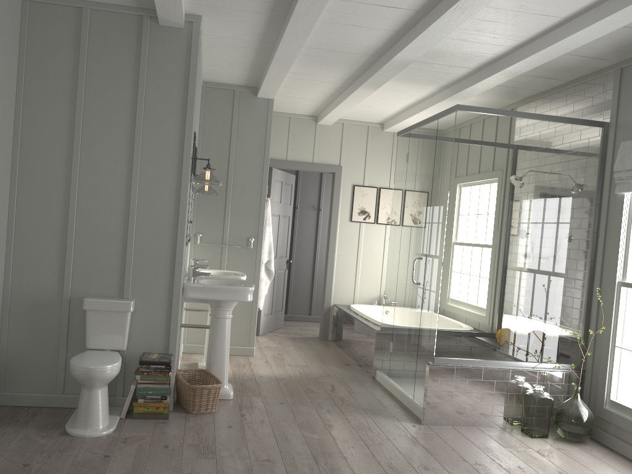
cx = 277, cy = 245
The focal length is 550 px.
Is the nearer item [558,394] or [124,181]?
[124,181]

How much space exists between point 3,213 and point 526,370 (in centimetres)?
387

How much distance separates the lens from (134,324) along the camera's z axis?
382cm

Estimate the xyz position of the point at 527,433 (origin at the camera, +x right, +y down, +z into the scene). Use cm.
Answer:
(181, 137, 397)

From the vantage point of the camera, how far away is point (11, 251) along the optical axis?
12.1 feet

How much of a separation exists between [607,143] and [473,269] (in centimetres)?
140

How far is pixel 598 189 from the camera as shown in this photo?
414 centimetres

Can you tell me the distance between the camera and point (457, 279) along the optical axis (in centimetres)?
403

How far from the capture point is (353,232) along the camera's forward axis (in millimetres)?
6877

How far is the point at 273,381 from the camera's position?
4.83 m

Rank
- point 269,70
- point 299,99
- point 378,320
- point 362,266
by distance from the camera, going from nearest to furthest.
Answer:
point 269,70 < point 378,320 < point 299,99 < point 362,266

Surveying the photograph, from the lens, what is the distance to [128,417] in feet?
12.1

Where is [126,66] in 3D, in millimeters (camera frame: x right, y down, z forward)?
(-1034, -1229, 3740)

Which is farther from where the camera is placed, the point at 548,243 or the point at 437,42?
the point at 548,243

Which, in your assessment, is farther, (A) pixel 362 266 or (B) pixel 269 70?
(A) pixel 362 266

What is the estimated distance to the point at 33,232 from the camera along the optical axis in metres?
3.70

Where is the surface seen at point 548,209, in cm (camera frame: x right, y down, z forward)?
(204, -27, 411)

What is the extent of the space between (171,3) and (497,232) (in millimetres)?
2772

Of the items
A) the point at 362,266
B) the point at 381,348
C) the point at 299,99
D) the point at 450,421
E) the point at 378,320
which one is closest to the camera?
the point at 450,421

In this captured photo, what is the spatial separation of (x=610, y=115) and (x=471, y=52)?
1.15m

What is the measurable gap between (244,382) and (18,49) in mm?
3081

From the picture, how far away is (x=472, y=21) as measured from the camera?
3.51 m

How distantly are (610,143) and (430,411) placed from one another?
2397 millimetres
